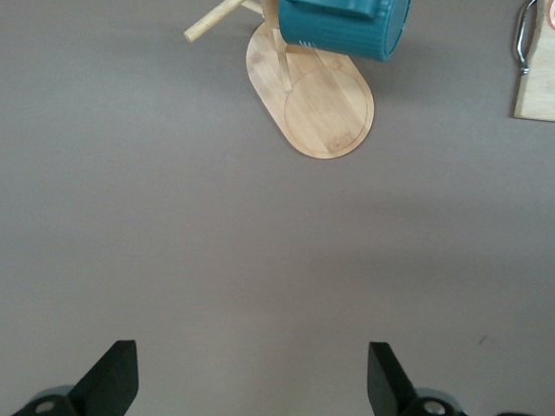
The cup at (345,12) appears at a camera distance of 31.2 cm.
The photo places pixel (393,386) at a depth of 11.7 cm.
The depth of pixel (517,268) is 60.9 cm.
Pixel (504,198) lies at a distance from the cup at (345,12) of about 42.9 cm.
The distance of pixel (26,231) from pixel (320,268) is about 47.7 cm.
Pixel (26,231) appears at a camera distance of 62.7 cm.
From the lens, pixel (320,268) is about 62.0 cm away.
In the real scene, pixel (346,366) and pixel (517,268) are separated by 31.4 cm, point to point.
